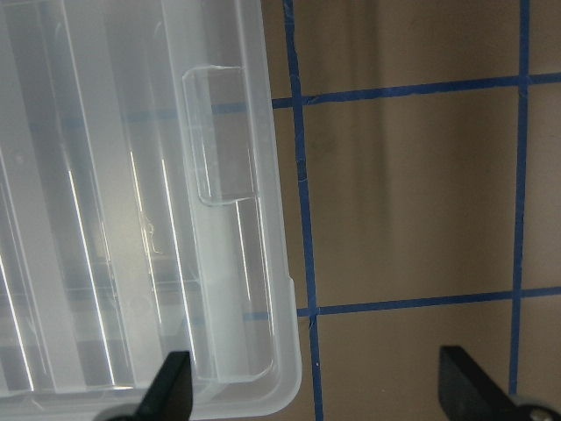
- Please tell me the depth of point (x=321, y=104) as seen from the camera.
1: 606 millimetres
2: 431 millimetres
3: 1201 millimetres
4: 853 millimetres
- 2
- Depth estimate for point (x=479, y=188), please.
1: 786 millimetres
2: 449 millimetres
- 2
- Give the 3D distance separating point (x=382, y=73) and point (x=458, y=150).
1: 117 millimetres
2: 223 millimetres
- 1
